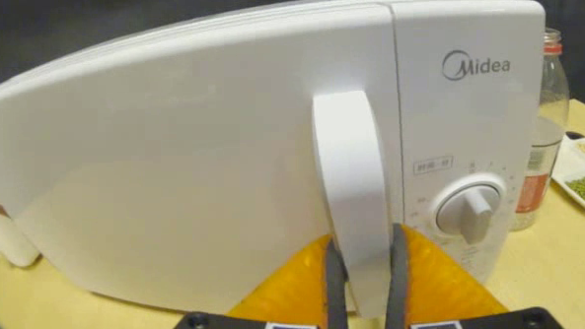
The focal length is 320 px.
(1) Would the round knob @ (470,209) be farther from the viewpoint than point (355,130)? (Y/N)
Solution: Y
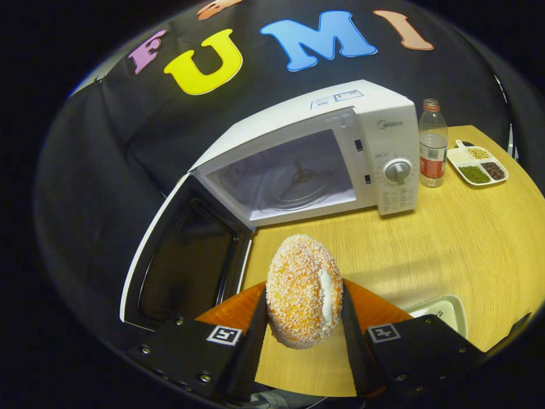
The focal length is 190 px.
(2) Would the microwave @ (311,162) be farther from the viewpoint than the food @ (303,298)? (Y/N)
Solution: Y
